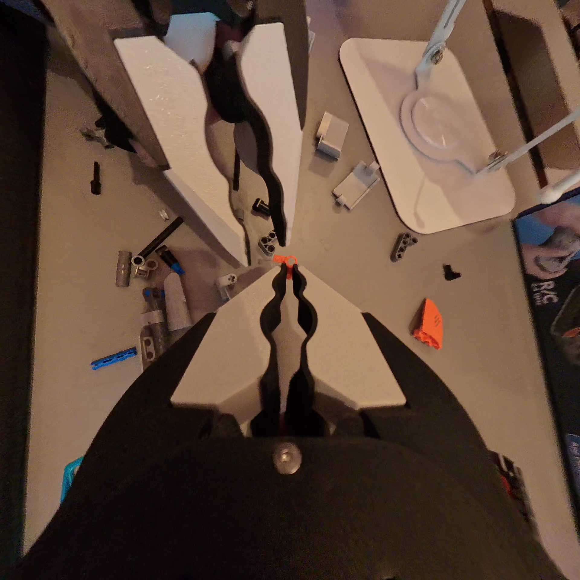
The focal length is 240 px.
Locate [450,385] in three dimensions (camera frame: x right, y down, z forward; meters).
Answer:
(0.142, 0.085, 0.216)

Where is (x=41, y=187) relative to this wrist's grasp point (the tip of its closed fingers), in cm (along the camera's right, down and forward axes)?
(-16.7, -5.4, 1.1)

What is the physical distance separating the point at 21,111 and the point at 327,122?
0.219m

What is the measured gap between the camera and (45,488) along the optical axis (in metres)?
0.135

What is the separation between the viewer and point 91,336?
0.155 meters

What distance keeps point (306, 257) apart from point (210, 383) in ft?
0.496

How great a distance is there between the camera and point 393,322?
0.214 m

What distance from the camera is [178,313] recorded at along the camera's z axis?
164 mm

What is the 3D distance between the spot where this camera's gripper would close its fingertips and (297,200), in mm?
87

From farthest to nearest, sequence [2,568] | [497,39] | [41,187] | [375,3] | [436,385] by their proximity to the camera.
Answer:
[497,39], [375,3], [41,187], [2,568], [436,385]

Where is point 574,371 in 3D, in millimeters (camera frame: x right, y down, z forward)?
(262, 75, 224)

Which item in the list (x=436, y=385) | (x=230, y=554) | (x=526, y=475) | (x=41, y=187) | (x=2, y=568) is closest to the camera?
(x=230, y=554)

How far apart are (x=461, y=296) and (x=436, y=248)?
0.053 m

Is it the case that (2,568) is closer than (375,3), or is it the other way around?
(2,568)

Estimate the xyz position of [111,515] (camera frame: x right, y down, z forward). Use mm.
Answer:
(-31, 39, 42)

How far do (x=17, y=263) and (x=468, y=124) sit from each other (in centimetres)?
43.0

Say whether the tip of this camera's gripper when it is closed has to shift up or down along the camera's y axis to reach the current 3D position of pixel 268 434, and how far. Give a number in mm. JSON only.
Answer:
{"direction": "down", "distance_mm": 116}

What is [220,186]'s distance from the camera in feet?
0.383

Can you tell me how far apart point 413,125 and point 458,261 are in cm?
14.8

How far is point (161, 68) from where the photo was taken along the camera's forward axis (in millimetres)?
90

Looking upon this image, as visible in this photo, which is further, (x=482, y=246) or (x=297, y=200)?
(x=482, y=246)

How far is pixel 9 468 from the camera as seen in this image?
126 millimetres

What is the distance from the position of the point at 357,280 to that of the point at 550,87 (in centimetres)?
44.5

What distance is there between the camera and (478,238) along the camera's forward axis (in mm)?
258

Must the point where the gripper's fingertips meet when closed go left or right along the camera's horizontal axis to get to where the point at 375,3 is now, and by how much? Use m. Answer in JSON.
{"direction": "right", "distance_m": 0.100}

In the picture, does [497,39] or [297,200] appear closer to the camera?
[297,200]

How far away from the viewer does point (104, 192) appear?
0.566ft
